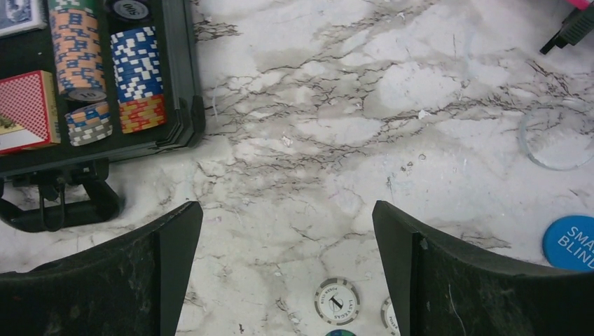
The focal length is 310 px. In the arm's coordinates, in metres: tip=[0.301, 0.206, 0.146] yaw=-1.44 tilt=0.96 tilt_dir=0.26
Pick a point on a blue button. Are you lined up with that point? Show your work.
Blue button: at (571, 242)
Going straight down, the gripper lands at: (321, 201)
Error right in the image ≈ 0.198 m
Error up in the image ≈ -0.034 m
Image right, in the arm's axes = (cos(yaw), sin(yaw)) = (cos(-1.44), sin(-1.44)) = (0.130, -0.991)
Image up, in the arm's axes = (-sin(yaw), cos(yaw)) = (0.991, 0.130)
Move = error right * image right + error up * image up = 0.198 * (0.130, -0.991) + (-0.034) * (0.991, 0.130) = (-0.008, -0.201) m
Target = tip + move = (0.301, 0.206) + (-0.008, -0.201) = (0.293, 0.005) m
Length of the move = sqrt((-0.008)^2 + (-0.201)^2) = 0.201 m
Lined up (within 0.02 m)? 0.201 >= 0.02, so no
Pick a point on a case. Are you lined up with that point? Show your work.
Case: at (185, 119)
Going straight down, the gripper lands at: (321, 201)
Error right in the image ≈ -0.106 m
Error up in the image ≈ 0.069 m
Image right, in the arm's axes = (cos(yaw), sin(yaw)) = (cos(-1.44), sin(-1.44)) = (0.130, -0.991)
Image up, in the arm's axes = (-sin(yaw), cos(yaw)) = (0.991, 0.130)
Move = error right * image right + error up * image up = -0.106 * (0.130, -0.991) + 0.069 * (0.991, 0.130) = (0.055, 0.114) m
Target = tip + move = (0.301, 0.206) + (0.055, 0.114) = (0.356, 0.320) m
Length of the move = sqrt(0.055^2 + 0.114^2) = 0.127 m
Lined up (within 0.02 m)? 0.127 >= 0.02, so no
